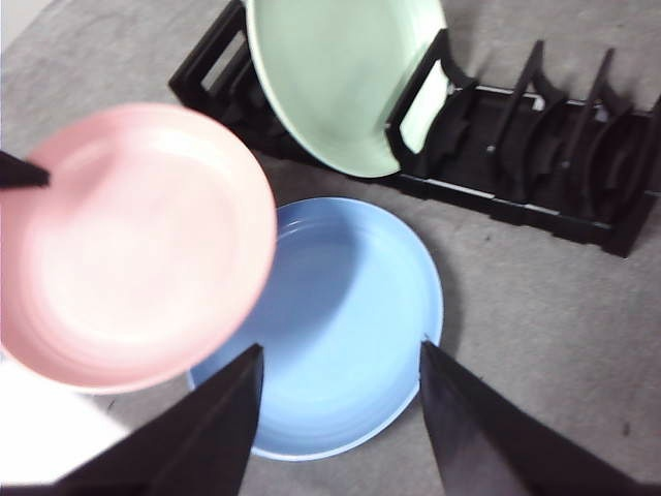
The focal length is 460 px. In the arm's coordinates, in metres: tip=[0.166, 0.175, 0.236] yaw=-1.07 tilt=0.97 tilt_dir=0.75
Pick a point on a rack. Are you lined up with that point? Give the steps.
Rack: at (537, 176)
Going straight down, the gripper lands at: (451, 463)
Offset right in the picture ≈ 0.091 m
Offset up in the picture ≈ 0.193 m
Picture right, in the arm's axes = (cos(yaw), sin(yaw)) = (cos(-1.07), sin(-1.07)) = (0.480, -0.877)
Picture up, in the arm's axes = (-sin(yaw), cos(yaw)) = (0.877, 0.480)
Move = offset right * picture right + offset up * picture up = 0.091 * (0.480, -0.877) + 0.193 * (0.877, 0.480) = (0.213, 0.013) m
Goal = tip + move = (0.166, 0.175) + (0.213, 0.013) = (0.379, 0.188) m
Length of the move = sqrt(0.213^2 + 0.013^2) = 0.213 m
Lined up (within 0.02 m)? 0.213 >= 0.02, so no
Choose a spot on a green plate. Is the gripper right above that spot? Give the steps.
Green plate: at (337, 79)
Going straight down, the gripper lands at: (451, 463)
Offset right in the picture ≈ -0.043 m
Offset up in the picture ≈ 0.265 m
Picture right, in the arm's axes = (cos(yaw), sin(yaw)) = (cos(-1.07), sin(-1.07)) = (0.480, -0.877)
Picture up, in the arm's axes = (-sin(yaw), cos(yaw)) = (0.877, 0.480)
Move = offset right * picture right + offset up * picture up = -0.043 * (0.480, -0.877) + 0.265 * (0.877, 0.480) = (0.212, 0.165) m
Goal = tip + move = (0.166, 0.175) + (0.212, 0.165) = (0.378, 0.340) m
Length of the move = sqrt(0.212^2 + 0.165^2) = 0.269 m
Lined up (within 0.02 m)? 0.269 >= 0.02, so no
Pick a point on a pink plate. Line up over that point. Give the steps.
Pink plate: at (134, 242)
Going straight down, the gripper lands at: (451, 463)
Offset right in the picture ≈ -0.184 m
Offset up in the picture ≈ 0.131 m
Picture right, in the arm's axes = (cos(yaw), sin(yaw)) = (cos(-1.07), sin(-1.07)) = (0.480, -0.877)
Picture up, in the arm's axes = (-sin(yaw), cos(yaw)) = (0.877, 0.480)
Move = offset right * picture right + offset up * picture up = -0.184 * (0.480, -0.877) + 0.131 * (0.877, 0.480) = (0.027, 0.224) m
Goal = tip + move = (0.166, 0.175) + (0.027, 0.224) = (0.193, 0.399) m
Length of the move = sqrt(0.027^2 + 0.224^2) = 0.226 m
Lined up already (within 0.02 m)? 0.226 >= 0.02, so no
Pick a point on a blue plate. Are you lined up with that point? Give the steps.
Blue plate: at (341, 319)
Going straight down, the gripper lands at: (451, 463)
Offset right in the picture ≈ -0.068 m
Offset up in the picture ≈ 0.100 m
Picture right, in the arm's axes = (cos(yaw), sin(yaw)) = (cos(-1.07), sin(-1.07)) = (0.480, -0.877)
Picture up, in the arm's axes = (-sin(yaw), cos(yaw)) = (0.877, 0.480)
Move = offset right * picture right + offset up * picture up = -0.068 * (0.480, -0.877) + 0.100 * (0.877, 0.480) = (0.055, 0.108) m
Goal = tip + move = (0.166, 0.175) + (0.055, 0.108) = (0.221, 0.283) m
Length of the move = sqrt(0.055^2 + 0.108^2) = 0.121 m
Lined up (within 0.02 m)? 0.121 >= 0.02, so no
